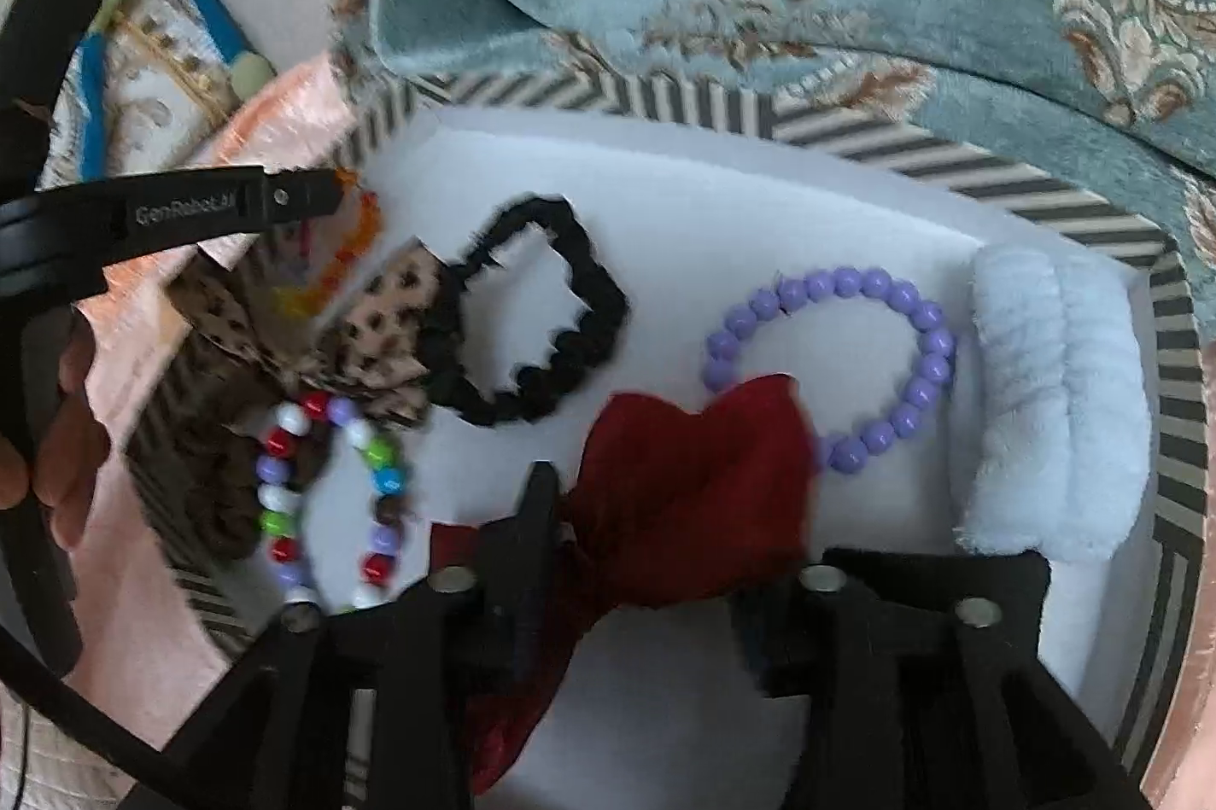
- Is the black scrunchie too wide to be grasped by fingers that can open only to 40 millimetres?
A) No B) Yes
- B) Yes
- As the camera sees it, how much left or right, up or down, and forward or back does the dark red bow near 681,505 need to travel to get to the black scrunchie near 581,346?
A) 24 millimetres to the left, then 32 millimetres up, then 50 millimetres forward B) 24 millimetres to the right, then 32 millimetres up, then 50 millimetres forward C) 24 millimetres to the left, then 32 millimetres down, then 50 millimetres forward D) 24 millimetres to the right, then 32 millimetres down, then 50 millimetres forward
- A) 24 millimetres to the left, then 32 millimetres up, then 50 millimetres forward
